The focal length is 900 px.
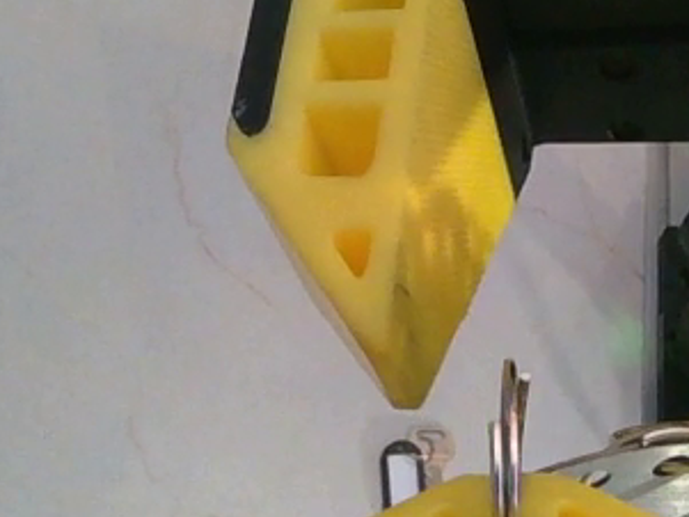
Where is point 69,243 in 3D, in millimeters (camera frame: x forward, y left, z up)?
(550, 155, 10)

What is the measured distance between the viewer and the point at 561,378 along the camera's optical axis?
0.515 m

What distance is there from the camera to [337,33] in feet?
0.387

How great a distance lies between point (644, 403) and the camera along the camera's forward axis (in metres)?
0.508

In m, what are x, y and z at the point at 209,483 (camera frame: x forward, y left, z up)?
(0.464, 0.063, -0.109)

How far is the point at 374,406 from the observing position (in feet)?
1.628

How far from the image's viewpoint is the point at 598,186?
616 millimetres

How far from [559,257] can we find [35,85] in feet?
1.199

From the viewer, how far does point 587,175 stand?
622 mm

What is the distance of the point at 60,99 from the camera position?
62.5cm

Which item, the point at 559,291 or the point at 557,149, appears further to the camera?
the point at 557,149

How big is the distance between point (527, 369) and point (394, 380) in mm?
427

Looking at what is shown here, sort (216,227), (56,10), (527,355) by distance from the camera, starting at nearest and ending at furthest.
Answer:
1. (527,355)
2. (216,227)
3. (56,10)

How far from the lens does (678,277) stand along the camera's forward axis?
1.756ft

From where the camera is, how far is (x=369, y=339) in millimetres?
103

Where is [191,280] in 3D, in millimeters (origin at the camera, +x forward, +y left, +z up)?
(541, 86, -12)

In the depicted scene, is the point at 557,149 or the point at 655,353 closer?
the point at 655,353

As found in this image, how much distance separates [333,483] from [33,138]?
0.299 metres

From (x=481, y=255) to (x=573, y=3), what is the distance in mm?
47

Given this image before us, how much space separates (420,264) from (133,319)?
429mm

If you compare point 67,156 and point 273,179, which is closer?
point 273,179

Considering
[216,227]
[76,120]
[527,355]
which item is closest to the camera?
[527,355]
